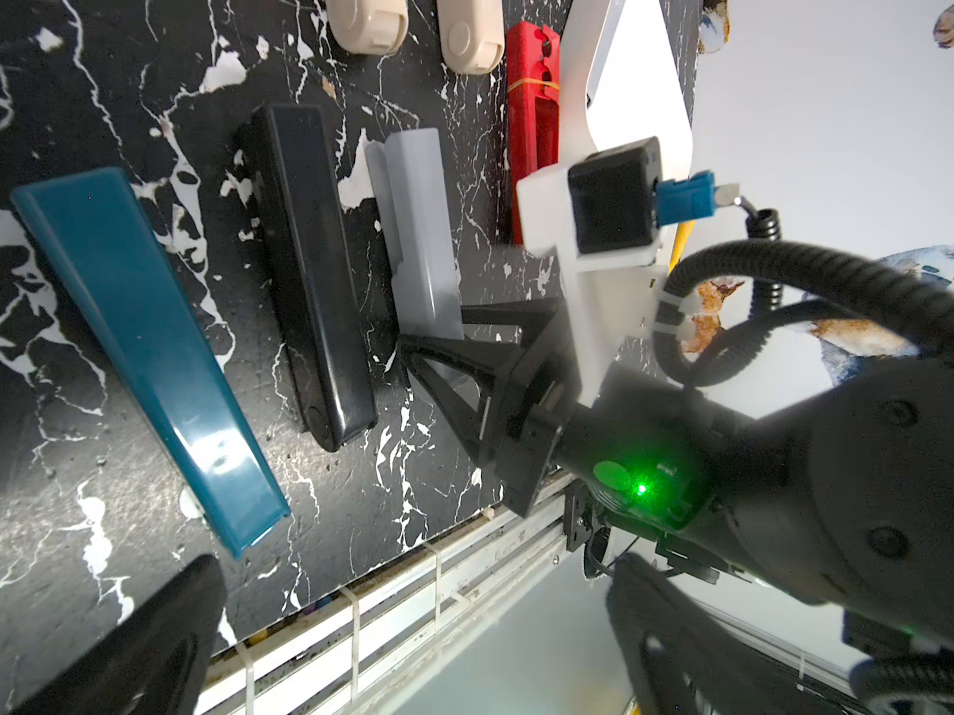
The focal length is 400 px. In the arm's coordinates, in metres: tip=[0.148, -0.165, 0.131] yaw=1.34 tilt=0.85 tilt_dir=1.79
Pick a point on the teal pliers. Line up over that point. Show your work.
Teal pliers: pixel (151, 354)
Spot straight below the gripper: (259, 466)
Gap right in the picture ≈ -0.033 m
Gap up in the picture ≈ 0.045 m
Picture right, in the arm's axes = (cos(yaw), sin(yaw)) = (cos(1.34), sin(1.34)) = (0.229, 0.973)
Picture up, in the arm's axes = (-sin(yaw), cos(yaw)) = (-0.973, 0.229)
Move = gap right × picture right + gap up × picture up = -0.033 × (0.229, 0.973) + 0.045 × (-0.973, 0.229) = (-0.051, -0.022) m
Goal = tip + move = (0.148, -0.165) + (-0.051, -0.022) = (0.097, -0.187) m
Distance to move = √((-0.051)² + (-0.022)²) = 0.056 m
Already lined up (within 0.02 m)? 0.056 ≥ 0.02, so no
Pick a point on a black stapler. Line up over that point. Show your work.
Black stapler: pixel (311, 280)
Spot straight below the gripper: (259, 466)
Gap right in the picture ≈ 0.024 m
Gap up in the picture ≈ 0.067 m
Picture right, in the arm's axes = (cos(yaw), sin(yaw)) = (cos(1.34), sin(1.34)) = (0.229, 0.973)
Picture up, in the arm's axes = (-sin(yaw), cos(yaw)) = (-0.973, 0.229)
Move = gap right × picture right + gap up × picture up = 0.024 × (0.229, 0.973) + 0.067 × (-0.973, 0.229) = (-0.060, 0.039) m
Goal = tip + move = (0.148, -0.165) + (-0.060, 0.039) = (0.088, -0.126) m
Distance to move = √((-0.060)² + 0.039²) = 0.072 m
Already lined up (within 0.02 m)? 0.072 ≥ 0.02, so no
